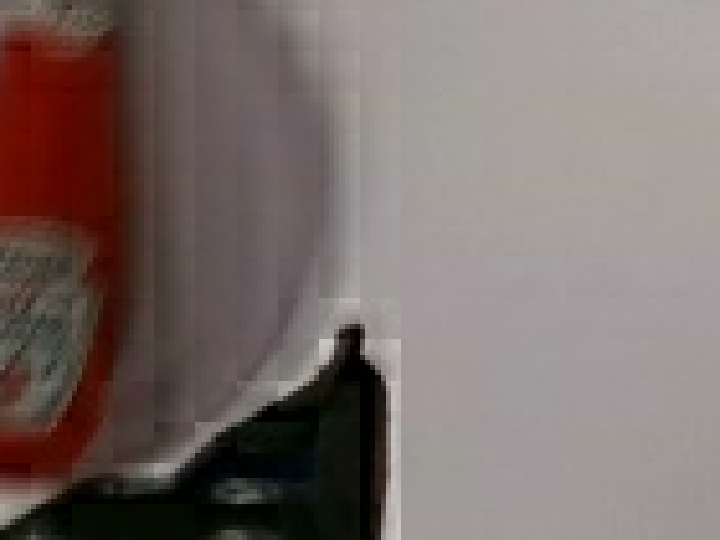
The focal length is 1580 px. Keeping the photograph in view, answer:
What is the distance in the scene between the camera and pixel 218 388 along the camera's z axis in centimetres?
58.1

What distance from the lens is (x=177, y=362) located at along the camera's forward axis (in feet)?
1.900

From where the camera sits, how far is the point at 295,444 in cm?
13.4

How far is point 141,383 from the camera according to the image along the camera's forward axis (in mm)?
579

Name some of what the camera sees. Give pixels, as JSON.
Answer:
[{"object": "ketchup bottle", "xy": [28, 264]}]
